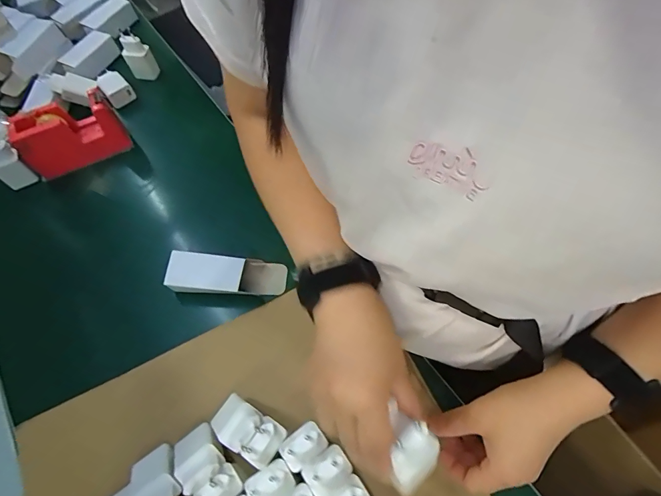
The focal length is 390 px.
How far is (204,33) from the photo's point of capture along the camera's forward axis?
0.293 meters

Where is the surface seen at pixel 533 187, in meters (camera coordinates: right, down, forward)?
(0.078, -0.023, 0.154)

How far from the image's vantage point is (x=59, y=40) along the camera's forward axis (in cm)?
66.7

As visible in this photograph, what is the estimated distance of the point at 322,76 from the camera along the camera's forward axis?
178 millimetres

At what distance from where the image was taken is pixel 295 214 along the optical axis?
1.035 feet

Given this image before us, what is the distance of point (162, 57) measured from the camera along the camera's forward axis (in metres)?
0.651

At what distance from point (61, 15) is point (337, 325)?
81.0cm

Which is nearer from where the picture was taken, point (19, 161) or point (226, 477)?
point (226, 477)

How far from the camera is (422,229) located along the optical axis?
204 mm

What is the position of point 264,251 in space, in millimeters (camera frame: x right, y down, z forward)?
(-136, 8, 801)

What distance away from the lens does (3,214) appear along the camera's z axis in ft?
1.826

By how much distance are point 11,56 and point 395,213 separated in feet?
2.478

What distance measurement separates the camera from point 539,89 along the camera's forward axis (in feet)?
0.450

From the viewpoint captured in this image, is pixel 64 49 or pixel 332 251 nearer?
pixel 332 251

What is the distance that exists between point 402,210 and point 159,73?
618mm

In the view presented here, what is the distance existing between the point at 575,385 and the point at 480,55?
0.804 feet

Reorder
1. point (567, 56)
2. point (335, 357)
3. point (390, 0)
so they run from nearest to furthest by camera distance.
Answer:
point (567, 56)
point (390, 0)
point (335, 357)

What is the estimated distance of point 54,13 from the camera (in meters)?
0.720

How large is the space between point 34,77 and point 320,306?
66.2 cm

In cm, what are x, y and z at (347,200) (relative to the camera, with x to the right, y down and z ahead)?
(1.0, -2.7, 23.0)

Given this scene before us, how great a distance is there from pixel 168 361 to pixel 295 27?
377 mm

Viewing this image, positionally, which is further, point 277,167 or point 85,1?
point 85,1

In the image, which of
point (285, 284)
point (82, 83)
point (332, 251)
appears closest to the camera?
point (332, 251)
